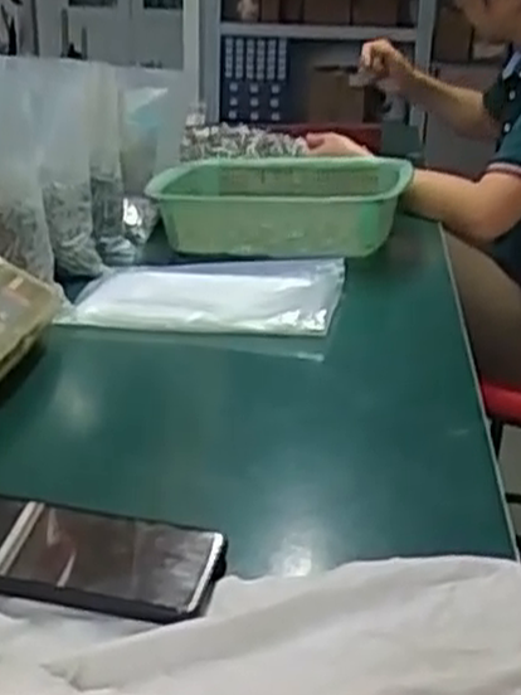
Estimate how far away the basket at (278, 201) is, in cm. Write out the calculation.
Endpoints: (144, 189), (406, 189)
Actual size ≈ 31.8 cm
Size in pixels = 406 - 144 = 262 px
Focal length ≈ 990 px
Distance = focal length × actual size / size in pixels = 990 × 31.8 / 262 = 120.2 cm
